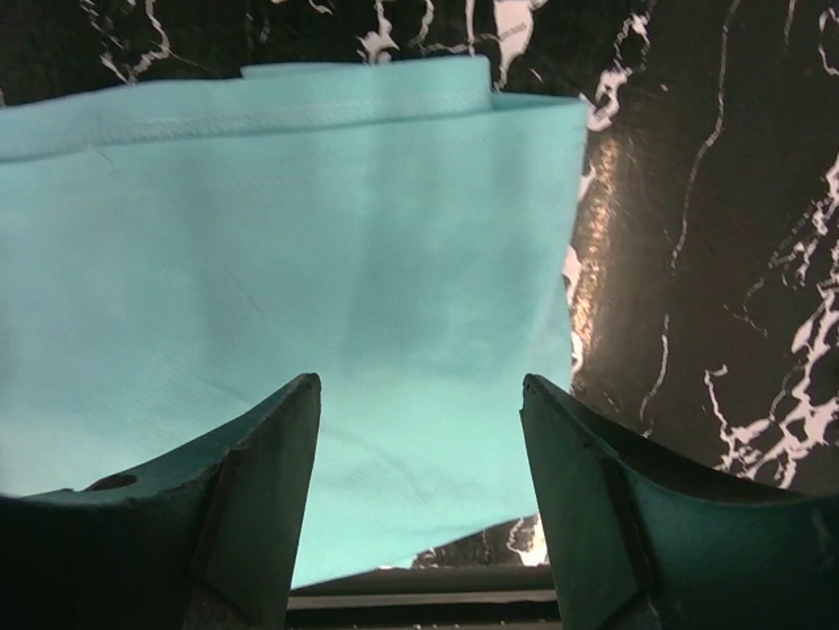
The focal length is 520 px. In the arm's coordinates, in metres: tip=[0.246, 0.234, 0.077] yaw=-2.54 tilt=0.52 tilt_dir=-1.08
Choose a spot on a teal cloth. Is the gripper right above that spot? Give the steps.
Teal cloth: at (359, 226)
Spot straight below the gripper: (413, 337)
Gap right in the image ≈ -0.017 m
Gap up in the image ≈ 0.039 m
Image right, in the arm's axes = (cos(yaw), sin(yaw)) = (cos(-2.54), sin(-2.54)) = (-0.824, -0.566)
Image up, in the arm's axes = (-sin(yaw), cos(yaw)) = (0.566, -0.824)
Move = gap right × image right + gap up × image up = -0.017 × (-0.824, -0.566) + 0.039 × (0.566, -0.824) = (0.036, -0.023) m
New position = tip + move = (0.246, 0.234) + (0.036, -0.023) = (0.282, 0.211) m
Length of the move = √(0.036² + (-0.023)²) = 0.043 m
Lined up (within 0.02 m)? 0.043 ≥ 0.02, so no
